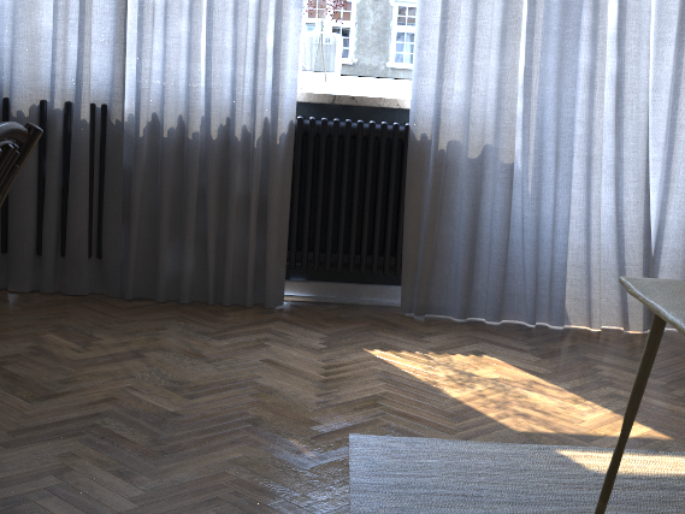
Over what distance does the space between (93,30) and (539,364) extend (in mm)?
2059

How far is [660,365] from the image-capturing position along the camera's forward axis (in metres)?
3.64

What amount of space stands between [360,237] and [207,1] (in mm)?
1100

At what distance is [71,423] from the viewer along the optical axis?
108 inches

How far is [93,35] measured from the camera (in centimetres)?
404

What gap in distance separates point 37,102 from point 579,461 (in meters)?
2.50

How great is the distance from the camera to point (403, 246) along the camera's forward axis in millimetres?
4153

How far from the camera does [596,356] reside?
3.70 meters

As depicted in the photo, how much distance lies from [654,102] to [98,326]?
2.22m

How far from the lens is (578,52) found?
3.95 meters

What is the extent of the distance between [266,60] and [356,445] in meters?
1.85

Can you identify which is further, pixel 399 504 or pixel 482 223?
pixel 482 223

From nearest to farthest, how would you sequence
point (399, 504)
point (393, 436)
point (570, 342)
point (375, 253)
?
point (399, 504) → point (393, 436) → point (570, 342) → point (375, 253)

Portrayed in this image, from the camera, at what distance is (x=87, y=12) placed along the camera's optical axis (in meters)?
3.97

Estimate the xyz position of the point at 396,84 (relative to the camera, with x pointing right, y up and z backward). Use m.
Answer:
(0.22, 0.71, -4.39)

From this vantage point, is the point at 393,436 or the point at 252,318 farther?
the point at 252,318

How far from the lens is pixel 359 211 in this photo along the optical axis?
4.29m

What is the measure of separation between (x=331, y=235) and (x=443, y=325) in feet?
1.83

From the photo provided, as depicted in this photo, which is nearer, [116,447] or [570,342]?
[116,447]

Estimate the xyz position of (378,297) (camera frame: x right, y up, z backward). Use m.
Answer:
(0.15, -0.17, -4.34)

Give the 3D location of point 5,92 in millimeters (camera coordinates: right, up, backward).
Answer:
(-1274, 625, -4076)

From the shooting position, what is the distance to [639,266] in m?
4.08

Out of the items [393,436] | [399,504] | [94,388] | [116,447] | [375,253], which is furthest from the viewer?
[375,253]
